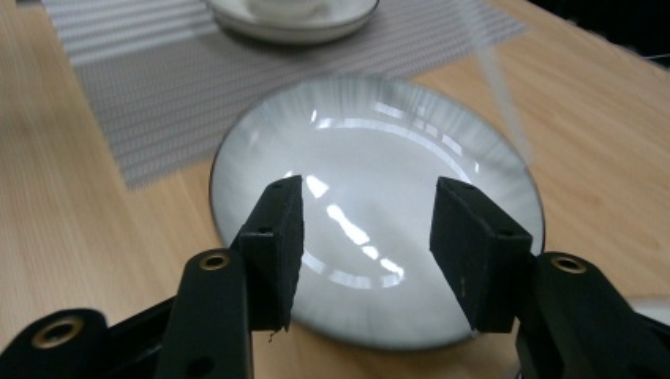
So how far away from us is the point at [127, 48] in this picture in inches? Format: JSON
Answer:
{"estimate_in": 11.9}
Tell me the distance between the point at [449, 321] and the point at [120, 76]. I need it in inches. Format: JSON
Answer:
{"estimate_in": 11.7}
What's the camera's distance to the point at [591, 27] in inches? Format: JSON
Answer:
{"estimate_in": 69.5}
